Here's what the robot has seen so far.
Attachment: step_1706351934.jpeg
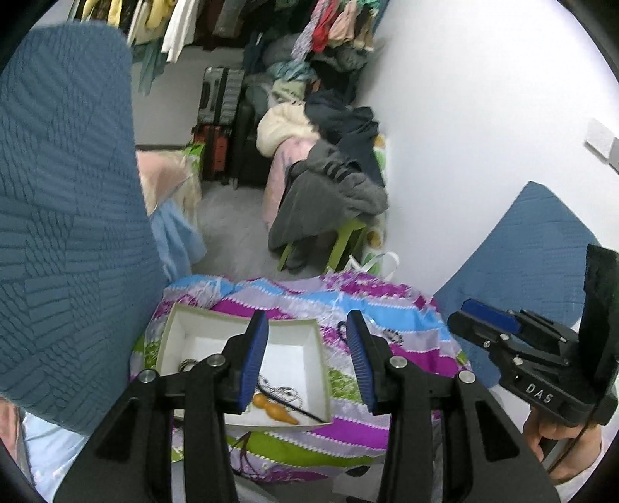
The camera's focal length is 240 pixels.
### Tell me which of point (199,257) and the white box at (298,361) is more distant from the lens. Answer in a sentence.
Measured from the camera, the farther of point (199,257) and the white box at (298,361) is point (199,257).

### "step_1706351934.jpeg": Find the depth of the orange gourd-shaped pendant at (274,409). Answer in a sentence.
The orange gourd-shaped pendant at (274,409) has a depth from the camera of 0.329 meters.

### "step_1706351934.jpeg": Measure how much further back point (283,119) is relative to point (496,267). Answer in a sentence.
The distance from the camera to point (283,119) exceeds that to point (496,267) by 0.655 meters.

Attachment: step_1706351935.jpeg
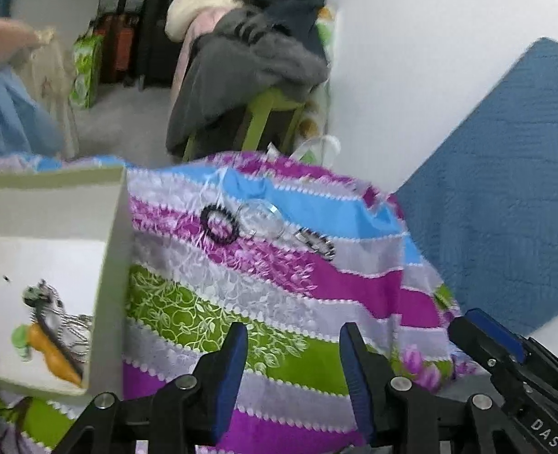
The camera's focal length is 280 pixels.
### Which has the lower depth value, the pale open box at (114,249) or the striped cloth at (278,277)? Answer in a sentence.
Out of the pale open box at (114,249) and the striped cloth at (278,277), closest to the camera is the pale open box.

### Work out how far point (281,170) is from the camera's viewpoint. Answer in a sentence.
Measured from the camera, point (281,170) is 0.447 meters away.

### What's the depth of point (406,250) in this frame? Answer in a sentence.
The depth of point (406,250) is 0.438 meters.

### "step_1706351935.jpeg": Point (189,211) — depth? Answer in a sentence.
The distance from the camera to point (189,211) comes out to 0.328 meters.

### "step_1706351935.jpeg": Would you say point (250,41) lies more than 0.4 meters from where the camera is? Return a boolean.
True

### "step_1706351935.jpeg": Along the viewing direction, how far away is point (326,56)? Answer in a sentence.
The distance from the camera to point (326,56) is 0.824 meters.

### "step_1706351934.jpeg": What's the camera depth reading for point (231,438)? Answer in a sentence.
The estimated depth of point (231,438) from the camera is 0.279 meters.

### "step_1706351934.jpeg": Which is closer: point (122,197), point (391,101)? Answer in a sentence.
Checking point (122,197) against point (391,101), the one with less depth is point (122,197).

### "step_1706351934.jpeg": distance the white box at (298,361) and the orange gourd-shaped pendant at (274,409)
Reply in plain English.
Straight-line distance, the white box at (298,361) to the orange gourd-shaped pendant at (274,409): 0.111 meters.

